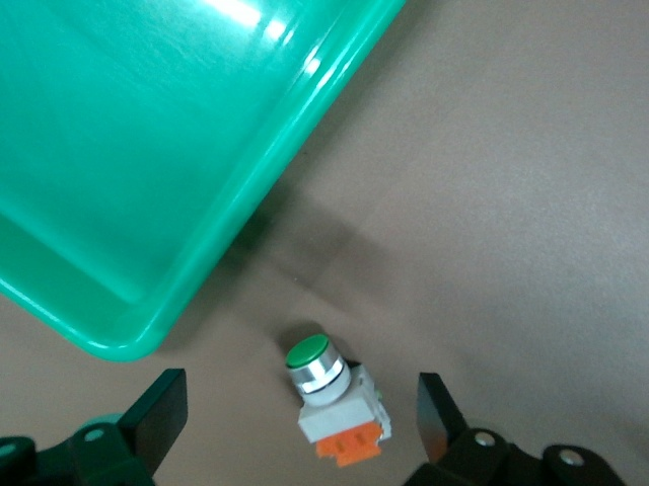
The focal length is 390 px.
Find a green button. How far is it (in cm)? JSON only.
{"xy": [307, 349], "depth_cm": 19.8}
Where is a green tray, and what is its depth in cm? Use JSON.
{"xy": [154, 115], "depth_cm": 18.6}
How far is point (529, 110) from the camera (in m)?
0.17
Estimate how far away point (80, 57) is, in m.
0.18
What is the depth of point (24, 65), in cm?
18.6
